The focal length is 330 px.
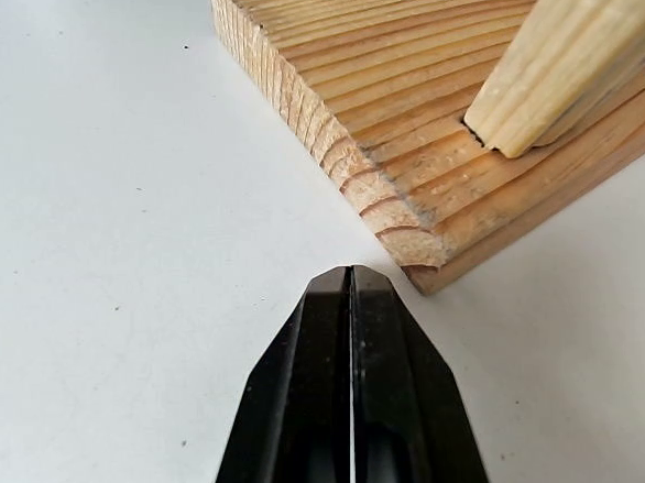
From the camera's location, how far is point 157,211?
118mm

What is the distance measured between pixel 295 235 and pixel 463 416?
0.077 metres

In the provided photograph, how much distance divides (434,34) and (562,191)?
0.283 ft

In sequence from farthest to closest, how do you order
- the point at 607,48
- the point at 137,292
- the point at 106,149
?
the point at 106,149 → the point at 137,292 → the point at 607,48

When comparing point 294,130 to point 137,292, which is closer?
point 137,292

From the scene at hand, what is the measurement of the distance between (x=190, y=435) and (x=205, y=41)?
0.173 m

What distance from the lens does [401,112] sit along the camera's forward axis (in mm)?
117

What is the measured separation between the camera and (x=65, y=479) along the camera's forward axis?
0.078m

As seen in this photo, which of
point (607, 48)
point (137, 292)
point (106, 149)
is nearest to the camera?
point (607, 48)

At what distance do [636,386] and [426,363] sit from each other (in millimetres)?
84

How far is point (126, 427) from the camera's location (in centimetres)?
8.4

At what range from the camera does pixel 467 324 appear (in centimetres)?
10.2

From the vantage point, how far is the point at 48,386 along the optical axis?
8.8 centimetres

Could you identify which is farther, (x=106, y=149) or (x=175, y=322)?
(x=106, y=149)

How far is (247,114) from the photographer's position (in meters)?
0.147

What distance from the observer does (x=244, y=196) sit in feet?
0.407

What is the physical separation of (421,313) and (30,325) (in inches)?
4.41

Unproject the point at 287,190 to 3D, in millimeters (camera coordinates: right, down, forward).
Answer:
(-13, -19, 127)

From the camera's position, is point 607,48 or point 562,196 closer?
point 607,48

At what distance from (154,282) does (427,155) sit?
94mm

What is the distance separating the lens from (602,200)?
5.13 inches

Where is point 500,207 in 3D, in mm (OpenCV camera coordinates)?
(53, -10, 98)

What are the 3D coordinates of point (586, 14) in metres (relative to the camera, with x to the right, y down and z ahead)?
(0.061, -0.053, 0.076)
